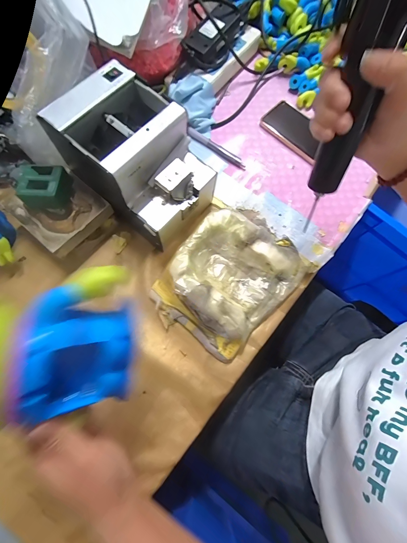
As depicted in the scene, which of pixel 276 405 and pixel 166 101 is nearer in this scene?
pixel 166 101

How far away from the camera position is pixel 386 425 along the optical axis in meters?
0.213

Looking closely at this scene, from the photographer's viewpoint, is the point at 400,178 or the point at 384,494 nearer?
the point at 384,494

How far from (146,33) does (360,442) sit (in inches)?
25.51

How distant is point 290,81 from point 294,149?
172mm

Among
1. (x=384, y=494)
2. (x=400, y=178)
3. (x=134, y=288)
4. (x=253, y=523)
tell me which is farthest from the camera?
(x=253, y=523)

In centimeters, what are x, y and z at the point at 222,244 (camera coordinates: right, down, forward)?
(2.9, -4.1, 38.4)

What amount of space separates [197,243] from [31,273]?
0.262 meters

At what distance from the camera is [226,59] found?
1.650 ft

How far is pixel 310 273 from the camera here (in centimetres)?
39.5

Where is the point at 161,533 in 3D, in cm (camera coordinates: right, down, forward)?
(-3.7, 23.0, 22.3)

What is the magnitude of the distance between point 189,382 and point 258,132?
0.459 meters

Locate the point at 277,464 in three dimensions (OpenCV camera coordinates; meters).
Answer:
(0.111, 0.290, 0.381)

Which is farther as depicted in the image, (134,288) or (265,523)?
(265,523)

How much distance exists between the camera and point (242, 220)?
0.368 m

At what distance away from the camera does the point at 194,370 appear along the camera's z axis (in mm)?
352

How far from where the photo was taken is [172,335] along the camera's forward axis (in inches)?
14.45

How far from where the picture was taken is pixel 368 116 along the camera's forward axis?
229 mm

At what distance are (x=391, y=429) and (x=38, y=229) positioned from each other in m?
0.451

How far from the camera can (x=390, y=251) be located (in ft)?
1.728

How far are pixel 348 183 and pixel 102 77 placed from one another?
0.422 meters

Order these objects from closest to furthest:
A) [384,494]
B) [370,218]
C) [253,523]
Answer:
[384,494] → [370,218] → [253,523]

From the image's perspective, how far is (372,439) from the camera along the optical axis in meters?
0.216
